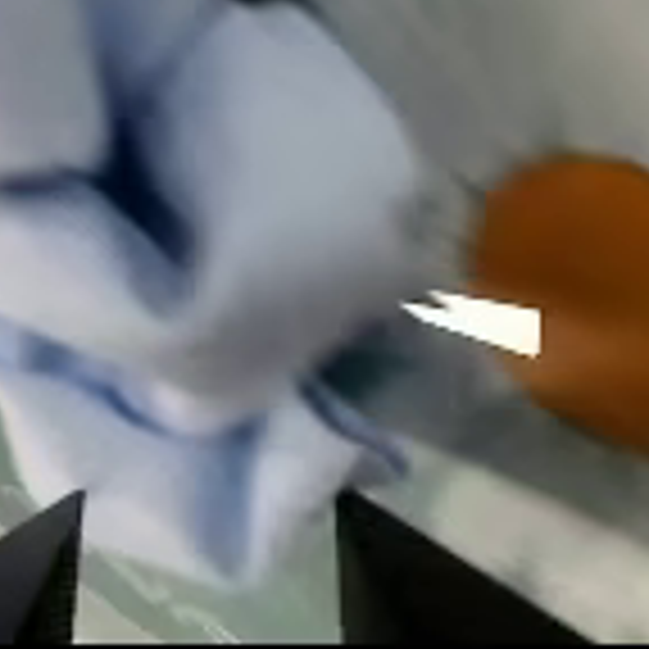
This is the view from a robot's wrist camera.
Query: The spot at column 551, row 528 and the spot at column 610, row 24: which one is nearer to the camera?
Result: the spot at column 610, row 24
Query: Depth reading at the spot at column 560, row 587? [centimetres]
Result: about 16.7 cm
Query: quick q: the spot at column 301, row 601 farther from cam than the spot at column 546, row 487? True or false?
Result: true
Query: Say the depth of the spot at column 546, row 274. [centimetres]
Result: about 13.8 cm
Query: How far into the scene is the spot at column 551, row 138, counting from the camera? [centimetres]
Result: about 12.9 cm
